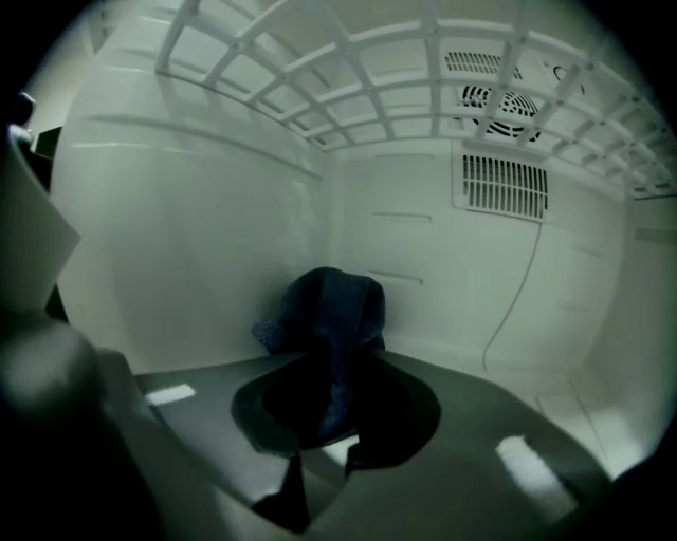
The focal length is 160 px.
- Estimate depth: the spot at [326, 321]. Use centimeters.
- Close to 9.8cm.
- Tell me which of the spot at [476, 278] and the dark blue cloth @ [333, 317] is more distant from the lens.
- It's the spot at [476, 278].
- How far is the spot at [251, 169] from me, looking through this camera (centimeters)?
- The camera is 8.5cm from the spot at [251, 169].
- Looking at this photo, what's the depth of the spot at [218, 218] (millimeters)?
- Depth: 74mm.
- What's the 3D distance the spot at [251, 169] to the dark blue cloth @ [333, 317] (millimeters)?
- Approximately 109mm.
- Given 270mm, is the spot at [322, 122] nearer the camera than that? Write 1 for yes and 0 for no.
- 1
